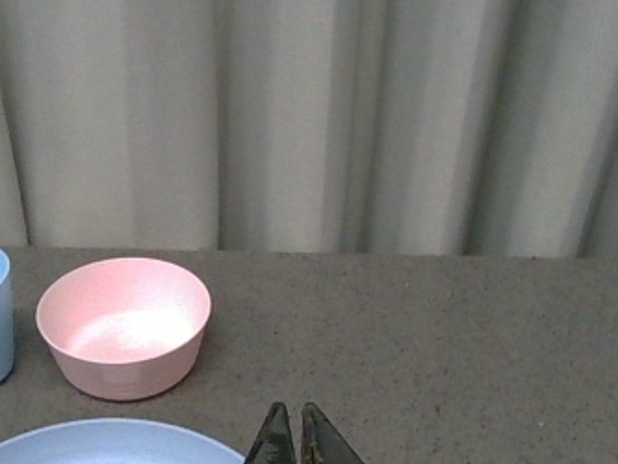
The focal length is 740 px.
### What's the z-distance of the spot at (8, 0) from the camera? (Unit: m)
0.543 meters

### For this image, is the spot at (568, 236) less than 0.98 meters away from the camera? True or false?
true

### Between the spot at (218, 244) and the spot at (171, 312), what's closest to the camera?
the spot at (171, 312)

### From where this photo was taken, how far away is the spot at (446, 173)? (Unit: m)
0.647 meters

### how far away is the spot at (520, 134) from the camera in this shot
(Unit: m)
0.660 meters

